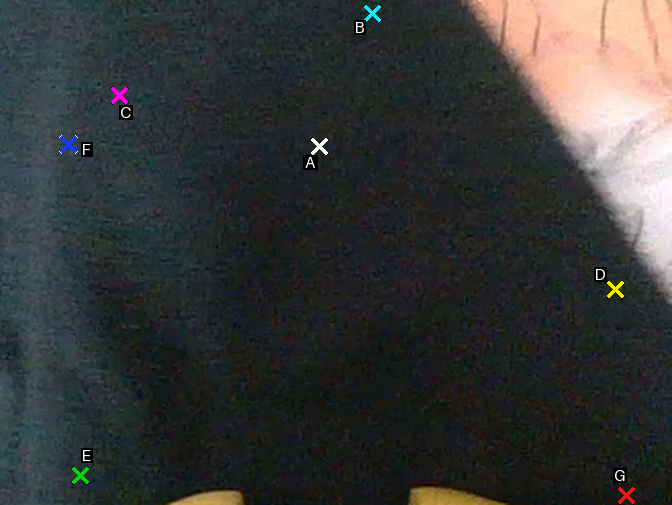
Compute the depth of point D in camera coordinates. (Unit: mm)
85 mm
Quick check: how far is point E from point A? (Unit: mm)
56 mm
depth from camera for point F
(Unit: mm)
102 mm
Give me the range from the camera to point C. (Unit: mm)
100 mm
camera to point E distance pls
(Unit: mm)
108 mm
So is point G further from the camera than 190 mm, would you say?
no
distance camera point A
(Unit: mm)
93 mm
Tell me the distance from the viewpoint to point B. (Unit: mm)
89 mm
